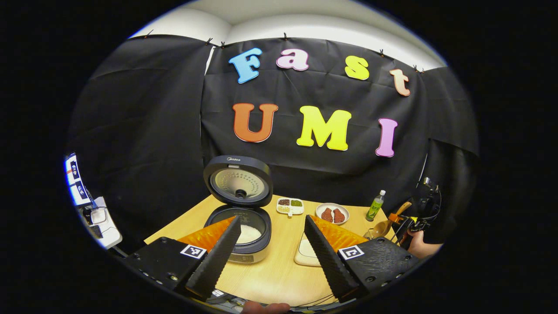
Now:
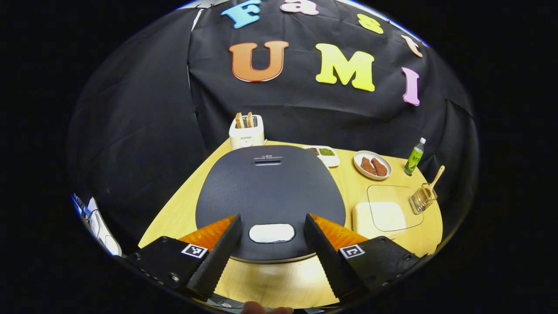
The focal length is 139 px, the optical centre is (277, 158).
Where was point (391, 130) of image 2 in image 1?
[363, 182]
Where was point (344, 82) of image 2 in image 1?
[320, 144]
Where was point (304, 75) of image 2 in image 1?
[287, 138]
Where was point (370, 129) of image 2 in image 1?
[341, 183]
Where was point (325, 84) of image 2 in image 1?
[304, 147]
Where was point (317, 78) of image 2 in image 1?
[297, 142]
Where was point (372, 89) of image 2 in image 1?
[345, 148]
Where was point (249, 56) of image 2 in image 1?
[247, 117]
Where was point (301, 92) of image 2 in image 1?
[283, 154]
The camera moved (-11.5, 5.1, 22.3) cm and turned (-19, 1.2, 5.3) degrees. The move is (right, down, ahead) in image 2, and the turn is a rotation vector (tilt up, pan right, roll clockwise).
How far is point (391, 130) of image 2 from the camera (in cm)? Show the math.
Match in image 1: (363, 182)
Lens distortion: too large to triangulate
Estimated depth ≈ 62.5 cm
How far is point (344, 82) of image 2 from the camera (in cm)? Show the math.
Match in image 1: (320, 144)
Lens distortion: too large to triangulate
Estimated depth ≈ 55.8 cm
